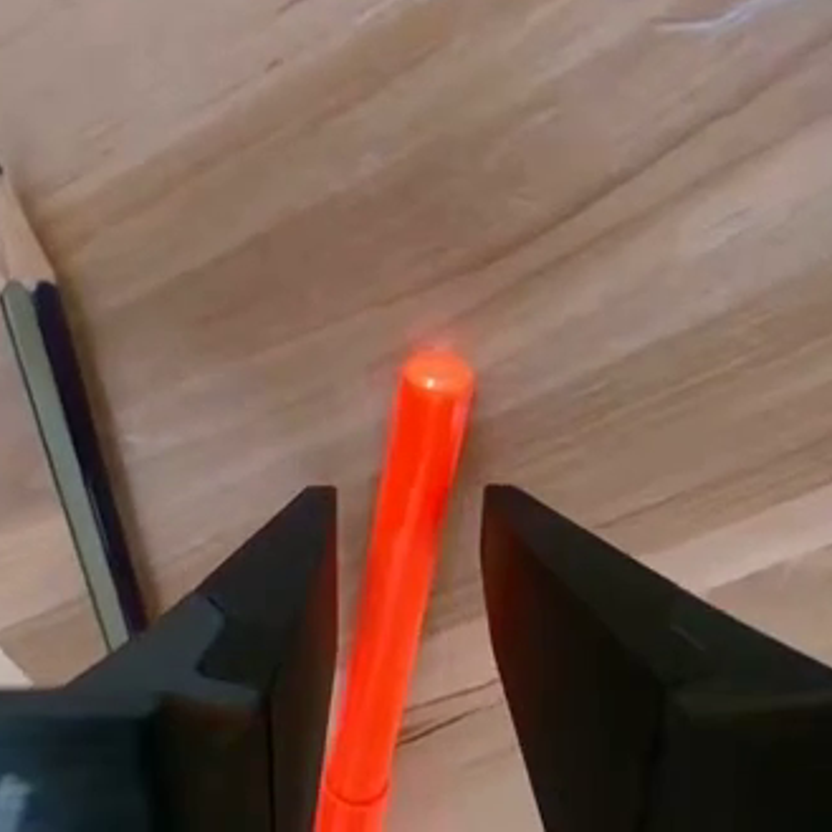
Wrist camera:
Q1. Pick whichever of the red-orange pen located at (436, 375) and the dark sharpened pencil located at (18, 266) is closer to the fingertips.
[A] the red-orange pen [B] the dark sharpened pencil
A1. A

